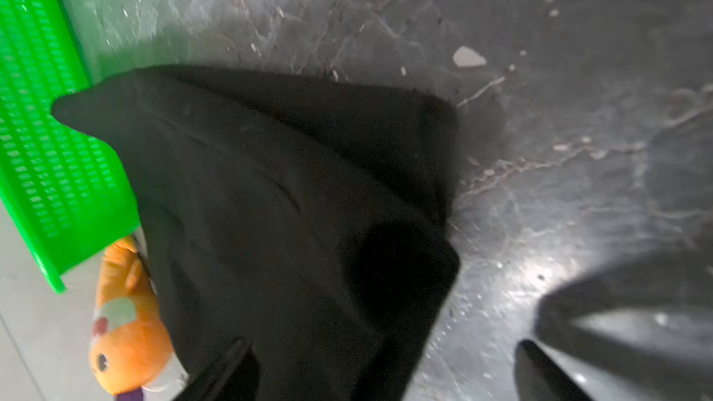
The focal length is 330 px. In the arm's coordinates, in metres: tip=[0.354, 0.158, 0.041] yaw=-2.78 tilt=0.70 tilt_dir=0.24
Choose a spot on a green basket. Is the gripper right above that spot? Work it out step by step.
Green basket: at (9, 60)
Where the gripper would land: (442, 294)
Error right in the image ≈ -0.428 m
Error up in the image ≈ 0.053 m
Image right, in the arm's axes = (cos(yaw), sin(yaw)) = (cos(-2.78), sin(-2.78)) = (-0.935, -0.354)
Image up, in the arm's axes = (-sin(yaw), cos(yaw)) = (0.354, -0.935)
Move = error right × image right + error up × image up = -0.428 × (-0.935, -0.354) + 0.053 × (0.354, -0.935) = (0.419, 0.102) m
New position = tip + move = (0.354, 0.158) + (0.419, 0.102) = (0.773, 0.260) m
Distance to move = √(0.419² + 0.102²) = 0.431 m
Lined up (within 0.02 m)? 0.431 ≥ 0.02, so no
